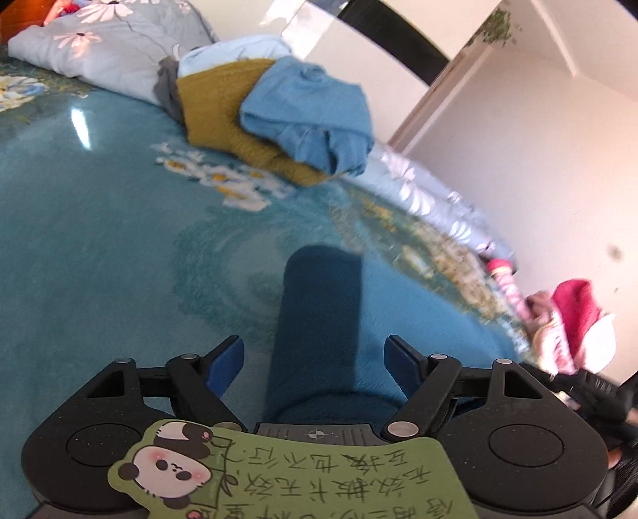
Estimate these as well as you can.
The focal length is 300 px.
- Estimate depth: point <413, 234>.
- about 26.9 inches
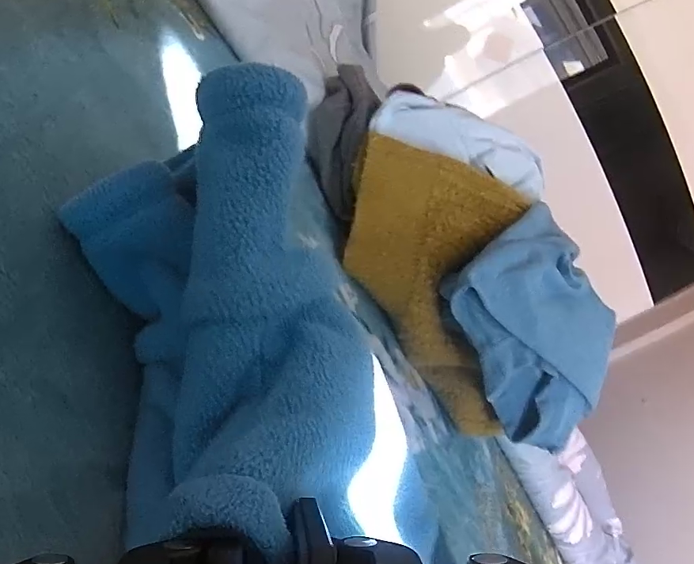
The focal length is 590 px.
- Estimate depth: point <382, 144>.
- about 21.0 inches
